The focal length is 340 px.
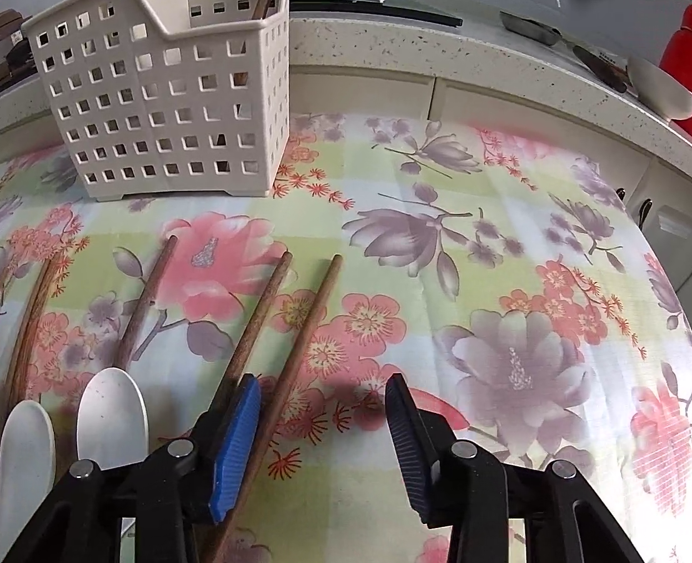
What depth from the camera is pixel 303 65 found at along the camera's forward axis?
0.23 metres

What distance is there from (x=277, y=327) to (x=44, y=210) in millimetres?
234

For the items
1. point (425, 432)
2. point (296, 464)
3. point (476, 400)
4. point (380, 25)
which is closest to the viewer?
point (425, 432)

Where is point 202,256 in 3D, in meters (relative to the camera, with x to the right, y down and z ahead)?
(-0.075, -0.014, 0.169)

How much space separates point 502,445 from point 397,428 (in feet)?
0.18

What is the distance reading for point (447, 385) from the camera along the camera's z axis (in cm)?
13.4

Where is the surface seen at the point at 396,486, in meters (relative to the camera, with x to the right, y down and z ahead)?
(0.019, 0.073, 0.107)

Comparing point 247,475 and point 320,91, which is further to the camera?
point 320,91

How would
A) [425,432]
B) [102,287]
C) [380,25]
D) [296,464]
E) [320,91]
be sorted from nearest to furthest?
[425,432]
[296,464]
[102,287]
[380,25]
[320,91]

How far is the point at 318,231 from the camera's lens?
18.6 cm

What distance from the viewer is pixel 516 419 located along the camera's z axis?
0.12 metres

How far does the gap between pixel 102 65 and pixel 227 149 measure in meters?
0.09

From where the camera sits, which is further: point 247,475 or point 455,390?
point 455,390

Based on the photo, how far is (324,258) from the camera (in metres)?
0.17

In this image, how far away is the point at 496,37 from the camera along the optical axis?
24.8 centimetres

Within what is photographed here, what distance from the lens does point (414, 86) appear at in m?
0.25

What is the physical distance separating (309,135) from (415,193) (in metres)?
0.10

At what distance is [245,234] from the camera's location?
0.18m

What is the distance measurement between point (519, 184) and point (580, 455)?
20.5 centimetres

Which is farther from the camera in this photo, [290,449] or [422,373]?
[422,373]

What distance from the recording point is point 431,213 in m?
0.20

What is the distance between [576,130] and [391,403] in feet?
1.07

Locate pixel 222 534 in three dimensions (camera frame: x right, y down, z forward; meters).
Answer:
(-0.041, 0.087, 0.088)
